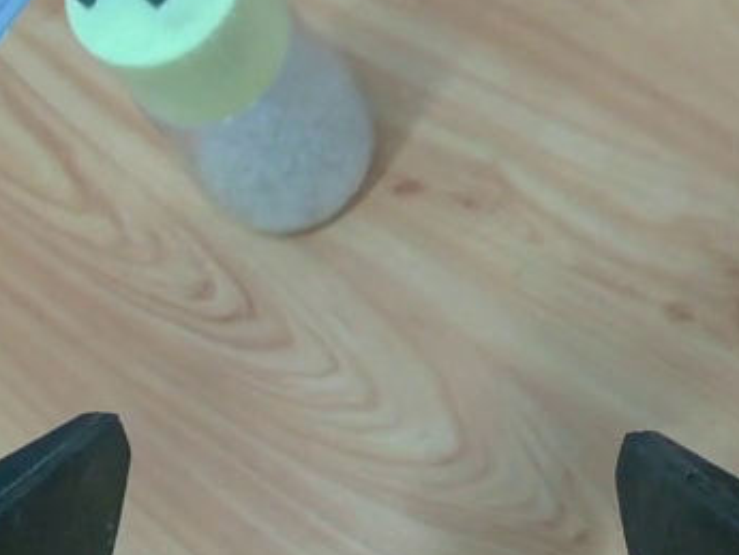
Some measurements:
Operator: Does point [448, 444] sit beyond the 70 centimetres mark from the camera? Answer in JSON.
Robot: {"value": false}
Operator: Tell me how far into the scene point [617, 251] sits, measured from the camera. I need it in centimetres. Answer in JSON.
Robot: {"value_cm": 29}
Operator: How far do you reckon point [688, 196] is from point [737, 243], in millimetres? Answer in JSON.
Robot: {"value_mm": 21}
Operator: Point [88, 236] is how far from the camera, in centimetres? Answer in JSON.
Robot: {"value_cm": 34}
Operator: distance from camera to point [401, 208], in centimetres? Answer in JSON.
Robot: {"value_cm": 31}
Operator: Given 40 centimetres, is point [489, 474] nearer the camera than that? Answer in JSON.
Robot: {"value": true}
